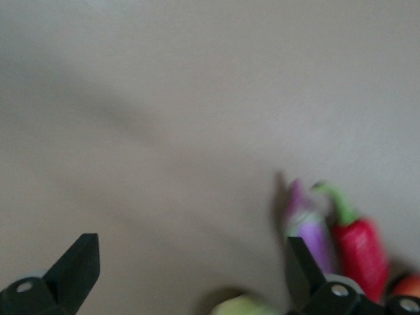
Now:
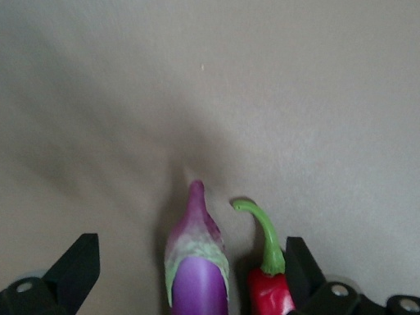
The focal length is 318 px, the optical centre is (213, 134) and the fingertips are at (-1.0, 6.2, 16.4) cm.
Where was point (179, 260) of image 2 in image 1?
[294, 228]
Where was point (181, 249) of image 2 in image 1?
[295, 221]
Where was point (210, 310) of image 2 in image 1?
[318, 251]
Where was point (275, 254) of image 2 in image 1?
[346, 212]
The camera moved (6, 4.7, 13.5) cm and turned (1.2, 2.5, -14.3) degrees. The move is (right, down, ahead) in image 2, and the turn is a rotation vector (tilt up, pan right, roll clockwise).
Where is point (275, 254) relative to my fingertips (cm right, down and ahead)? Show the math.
In image 1: (346, 212)
Lens distortion: small, but the shift is too small to rely on once the turn is undone
Estimated depth ≈ 19.2 cm
Right of the camera = (x - centre x) × depth / focal length = (275 - 213) × 19.2 / 318 = 3.7 cm
Down from the camera = (y - centre y) × depth / focal length = (254 - 134) × 19.2 / 318 = 7.2 cm
Offset = (right, down, depth) - fingertips = (3.7, 7.2, 19.2) - (-1.0, 6.2, 16.4) = (4.7, 1.0, 2.8) cm
Is that point where the fingertips would close? no
